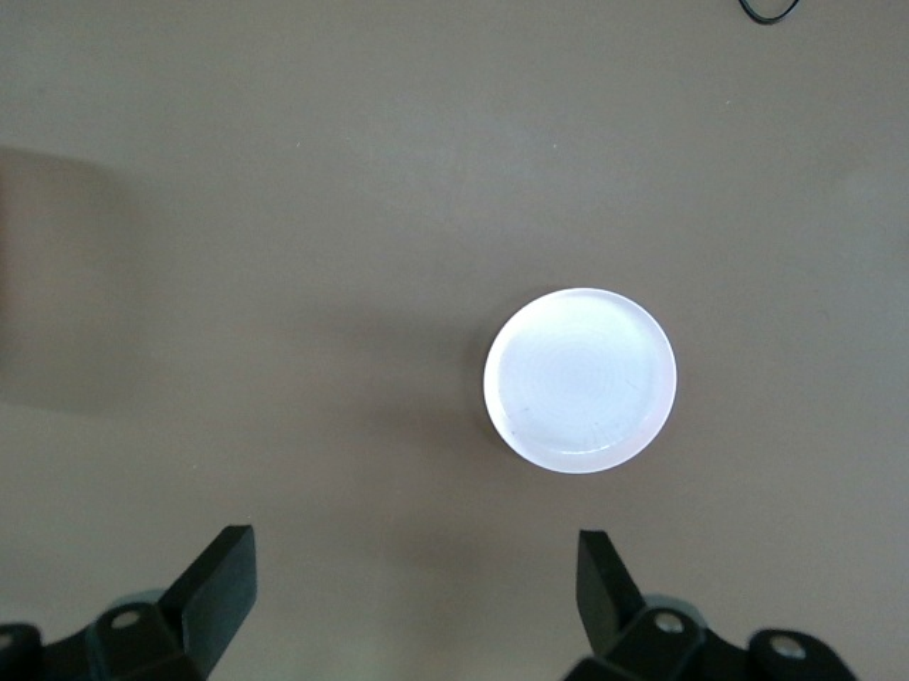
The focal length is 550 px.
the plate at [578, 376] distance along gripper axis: 37.8 cm
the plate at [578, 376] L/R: right
